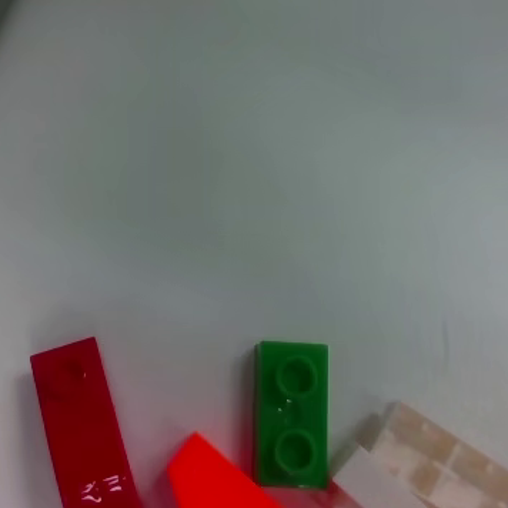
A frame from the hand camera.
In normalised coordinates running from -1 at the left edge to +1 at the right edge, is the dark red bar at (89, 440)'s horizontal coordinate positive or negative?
Negative.
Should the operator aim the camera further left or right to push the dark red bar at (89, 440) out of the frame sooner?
Right.
